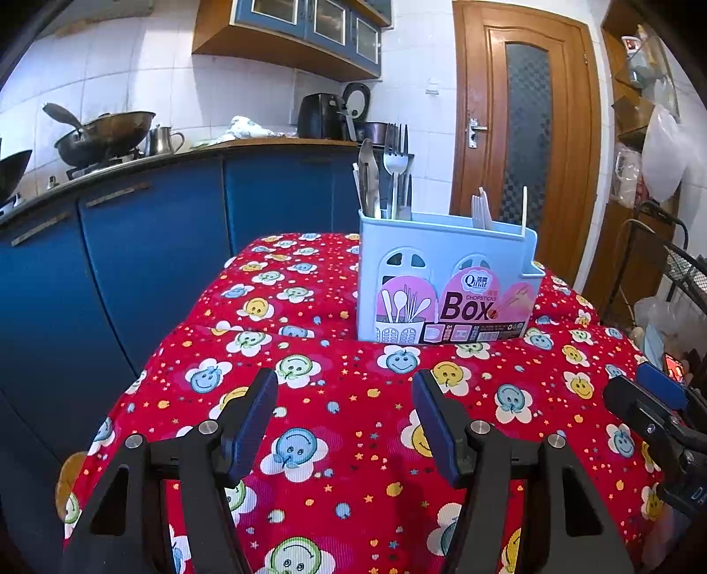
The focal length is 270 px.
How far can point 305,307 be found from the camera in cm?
29.5

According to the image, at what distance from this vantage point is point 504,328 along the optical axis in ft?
0.80

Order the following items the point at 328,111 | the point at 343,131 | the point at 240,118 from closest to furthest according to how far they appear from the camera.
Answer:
the point at 240,118 → the point at 328,111 → the point at 343,131

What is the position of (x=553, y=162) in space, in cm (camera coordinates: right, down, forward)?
(110.4, -75.4, 100.5)

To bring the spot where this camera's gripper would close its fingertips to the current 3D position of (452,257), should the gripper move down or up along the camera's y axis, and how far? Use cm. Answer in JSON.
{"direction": "up", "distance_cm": 7.1}

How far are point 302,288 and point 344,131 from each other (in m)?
1.14

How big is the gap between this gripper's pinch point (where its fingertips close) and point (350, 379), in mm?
73

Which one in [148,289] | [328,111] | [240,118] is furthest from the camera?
[328,111]

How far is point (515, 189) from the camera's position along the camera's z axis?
47.34 inches

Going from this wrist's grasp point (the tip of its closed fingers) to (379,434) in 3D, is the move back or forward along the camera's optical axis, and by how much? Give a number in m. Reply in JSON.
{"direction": "forward", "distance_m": 0.029}

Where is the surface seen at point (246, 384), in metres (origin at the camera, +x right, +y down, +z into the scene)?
(-0.077, 0.063, 0.193)

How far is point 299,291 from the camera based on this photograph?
0.32m

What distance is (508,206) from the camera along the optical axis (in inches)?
49.88

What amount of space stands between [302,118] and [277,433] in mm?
1382

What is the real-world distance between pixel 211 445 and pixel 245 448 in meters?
0.01

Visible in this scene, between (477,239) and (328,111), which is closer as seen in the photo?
(477,239)

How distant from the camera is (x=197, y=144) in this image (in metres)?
0.84

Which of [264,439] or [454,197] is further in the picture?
[454,197]

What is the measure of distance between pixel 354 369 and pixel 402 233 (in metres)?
0.11

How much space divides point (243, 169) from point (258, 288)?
49.0 centimetres

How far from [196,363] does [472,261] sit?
9.82 inches

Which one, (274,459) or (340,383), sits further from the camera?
(340,383)

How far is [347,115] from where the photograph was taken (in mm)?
1071

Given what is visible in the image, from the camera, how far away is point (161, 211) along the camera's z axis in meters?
0.48

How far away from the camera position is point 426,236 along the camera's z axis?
0.20 meters

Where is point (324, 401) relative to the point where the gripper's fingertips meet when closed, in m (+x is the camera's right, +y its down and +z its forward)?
(-0.016, 0.034, 0.051)

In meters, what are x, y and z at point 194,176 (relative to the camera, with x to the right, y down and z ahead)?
(-0.361, -0.298, 0.521)
